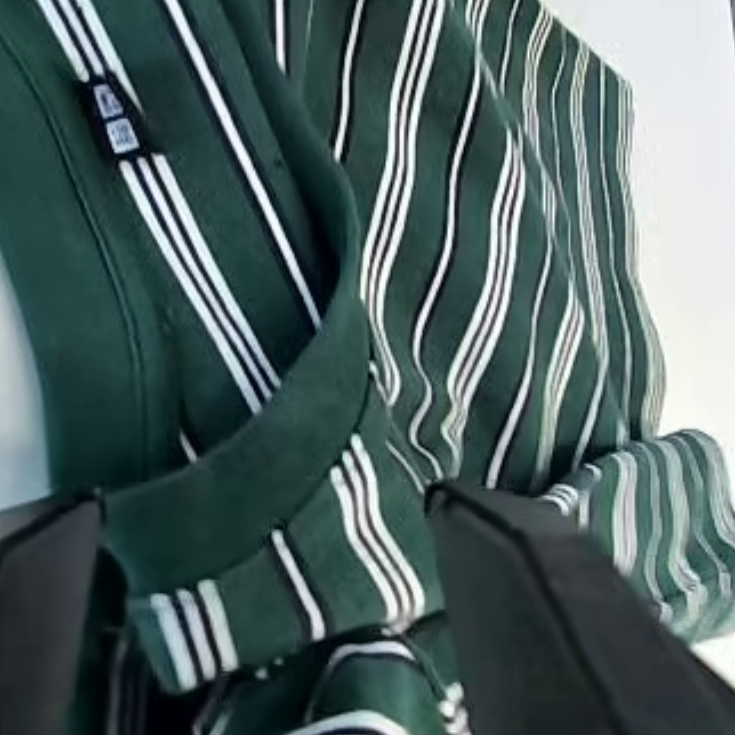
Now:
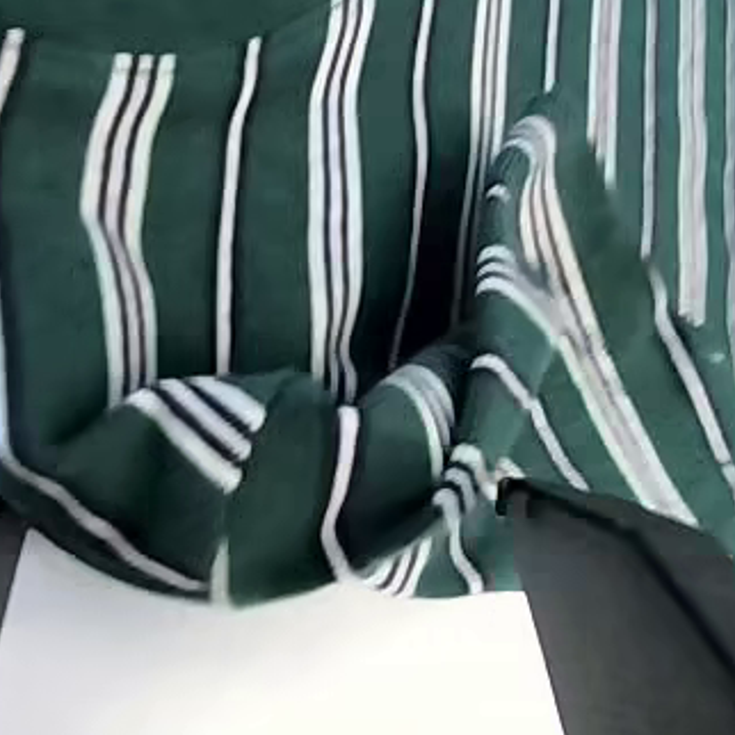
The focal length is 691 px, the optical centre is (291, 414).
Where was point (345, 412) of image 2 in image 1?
moved
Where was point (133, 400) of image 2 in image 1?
moved
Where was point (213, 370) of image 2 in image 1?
moved
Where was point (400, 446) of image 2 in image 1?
moved
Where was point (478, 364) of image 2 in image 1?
moved
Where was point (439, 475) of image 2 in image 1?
moved
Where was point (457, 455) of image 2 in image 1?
moved
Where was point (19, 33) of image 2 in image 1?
moved
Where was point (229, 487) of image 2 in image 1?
moved
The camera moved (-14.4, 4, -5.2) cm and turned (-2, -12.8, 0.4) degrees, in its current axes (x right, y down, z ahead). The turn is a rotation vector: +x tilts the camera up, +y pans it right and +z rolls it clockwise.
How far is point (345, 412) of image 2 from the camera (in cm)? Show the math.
Match in image 1: it moved, so can't triangulate
Estimated depth: about 10.7 cm
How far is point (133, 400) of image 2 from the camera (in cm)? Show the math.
Match in image 1: it moved, so can't triangulate
Estimated depth: about 10.1 cm
